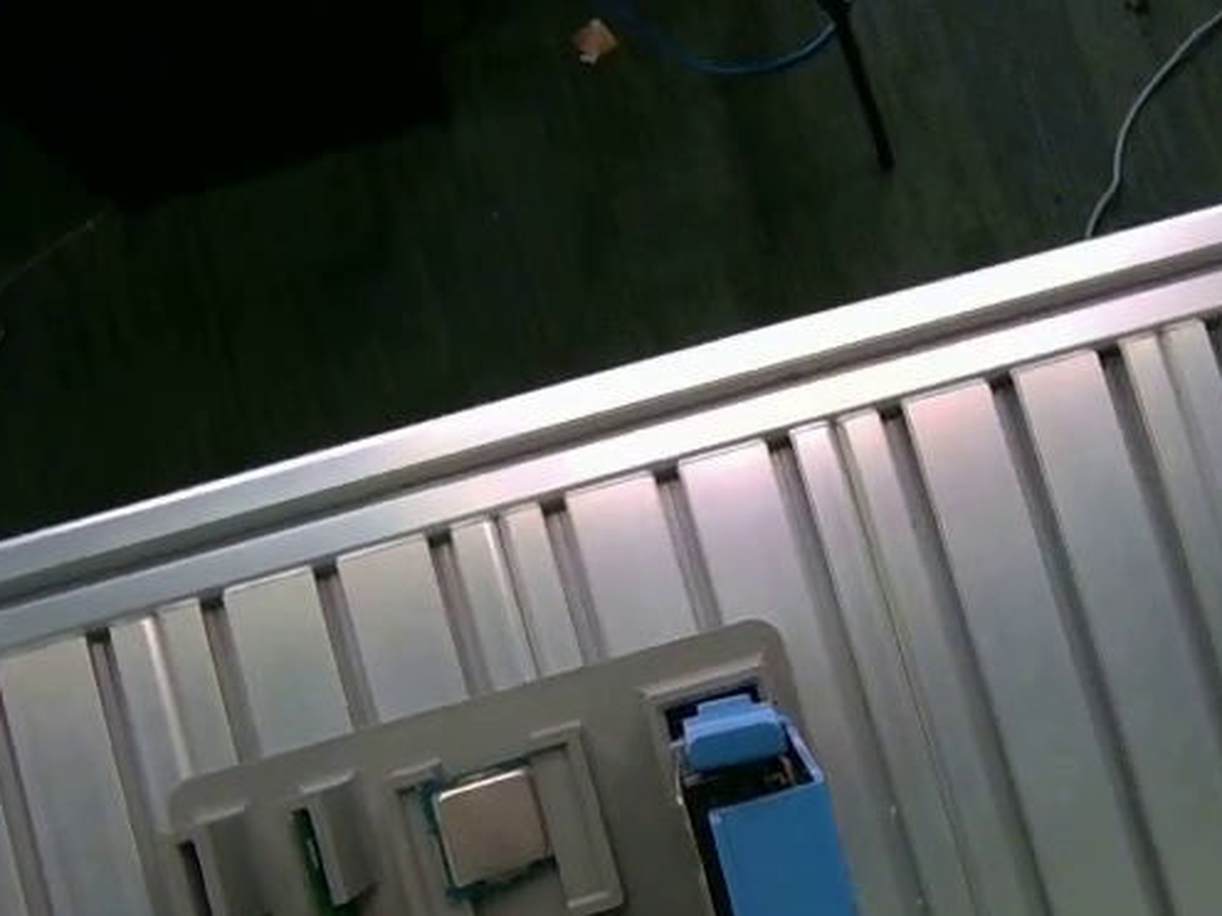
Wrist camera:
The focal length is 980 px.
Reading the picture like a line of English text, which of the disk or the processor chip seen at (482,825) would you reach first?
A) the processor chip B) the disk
A
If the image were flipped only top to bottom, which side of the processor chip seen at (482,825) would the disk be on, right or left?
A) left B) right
B
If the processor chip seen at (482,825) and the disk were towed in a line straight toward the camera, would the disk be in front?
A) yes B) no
A
